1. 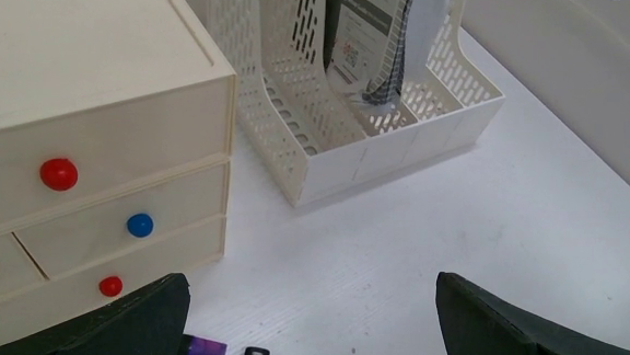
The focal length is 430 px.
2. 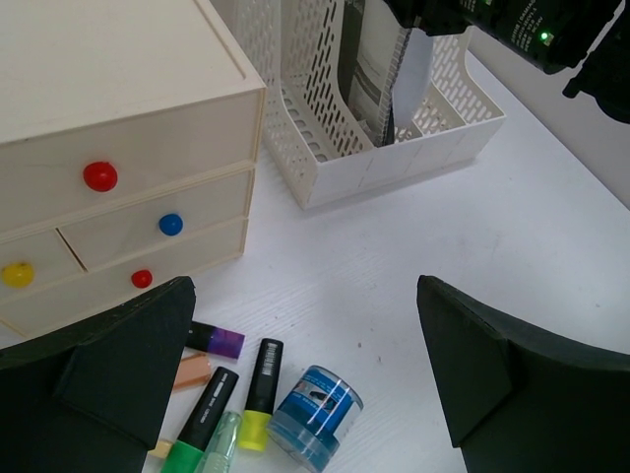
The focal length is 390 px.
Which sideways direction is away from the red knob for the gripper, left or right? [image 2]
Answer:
right
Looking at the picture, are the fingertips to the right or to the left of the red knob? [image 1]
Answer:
right
